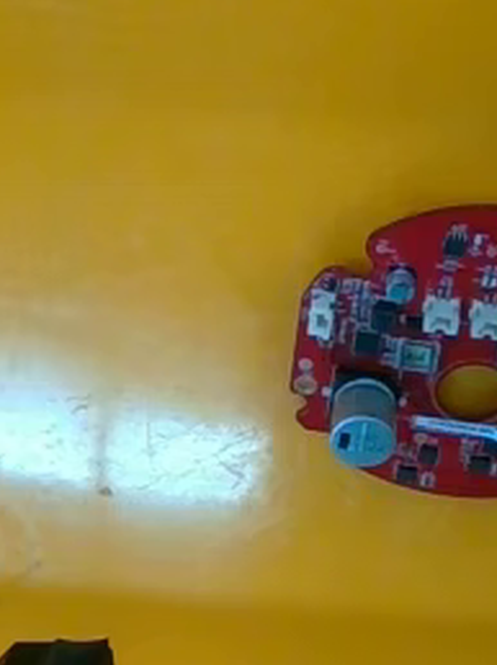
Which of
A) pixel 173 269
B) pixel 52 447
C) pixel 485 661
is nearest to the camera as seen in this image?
pixel 173 269

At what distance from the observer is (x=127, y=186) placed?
24.2 centimetres

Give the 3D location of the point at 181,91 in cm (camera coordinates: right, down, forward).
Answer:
(-1.5, -5.5, 22.9)

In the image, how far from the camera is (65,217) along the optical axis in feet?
0.814

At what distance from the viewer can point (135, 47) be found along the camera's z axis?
22.5 centimetres

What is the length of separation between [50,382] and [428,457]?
10.0cm

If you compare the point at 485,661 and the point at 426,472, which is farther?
the point at 485,661

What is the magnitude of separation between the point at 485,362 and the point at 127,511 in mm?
109

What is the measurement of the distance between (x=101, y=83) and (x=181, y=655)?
0.570 feet

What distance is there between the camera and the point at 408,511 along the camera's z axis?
0.281m

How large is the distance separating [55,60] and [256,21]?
4.7 cm

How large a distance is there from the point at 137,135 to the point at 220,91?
0.022 meters

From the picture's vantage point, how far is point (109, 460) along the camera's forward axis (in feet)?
0.927

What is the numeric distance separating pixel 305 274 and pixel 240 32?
6.1cm

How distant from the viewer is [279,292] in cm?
25.2

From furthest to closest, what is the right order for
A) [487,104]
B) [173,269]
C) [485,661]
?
[485,661] > [173,269] > [487,104]

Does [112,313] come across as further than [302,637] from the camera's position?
No

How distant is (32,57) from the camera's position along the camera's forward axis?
229 mm

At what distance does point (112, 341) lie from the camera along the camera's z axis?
26.4 cm

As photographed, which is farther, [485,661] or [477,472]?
[485,661]

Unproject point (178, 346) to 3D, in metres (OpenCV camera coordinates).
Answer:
(-0.017, 0.003, 0.263)

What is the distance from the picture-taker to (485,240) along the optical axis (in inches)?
8.85

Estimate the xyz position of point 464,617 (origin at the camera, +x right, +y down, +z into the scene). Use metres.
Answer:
(0.062, 0.081, 0.298)
